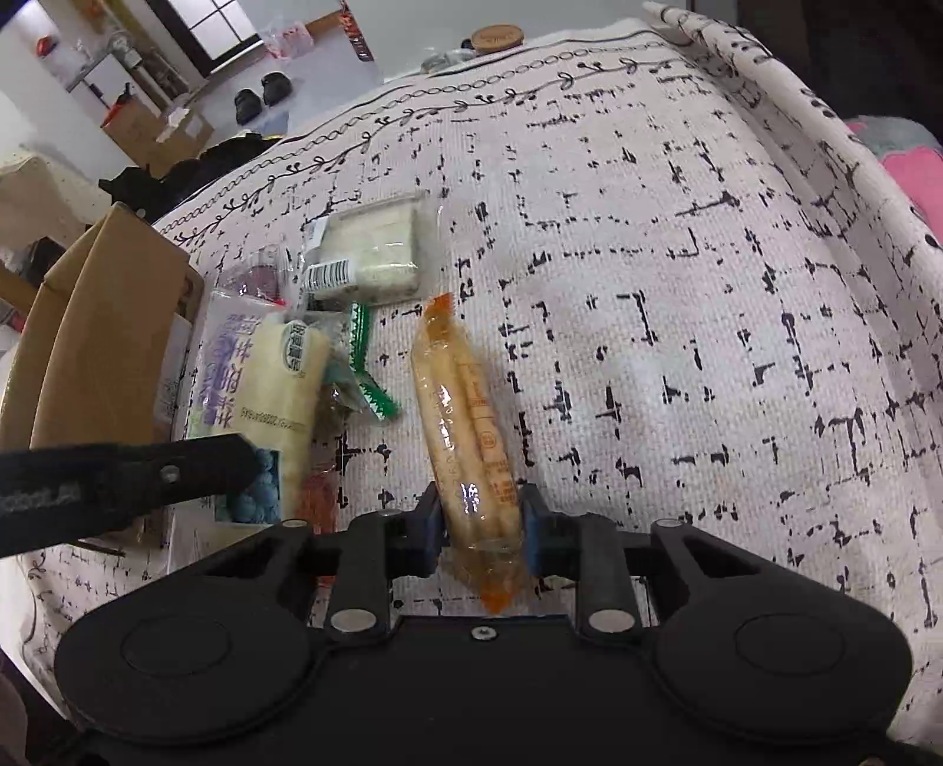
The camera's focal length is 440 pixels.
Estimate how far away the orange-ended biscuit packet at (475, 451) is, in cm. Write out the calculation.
Physical span ≈ 2.2 cm
Edge pixels: (431, 461), (504, 445)
Apparent span = √((504 - 431)² + (461 - 445)²) = 75 px
Depth = focal length × physical span / apparent span = 440 × 2.2 / 75 = 12.9 cm
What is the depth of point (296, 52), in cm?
152.2
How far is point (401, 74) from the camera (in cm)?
102.0
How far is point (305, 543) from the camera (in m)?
0.08
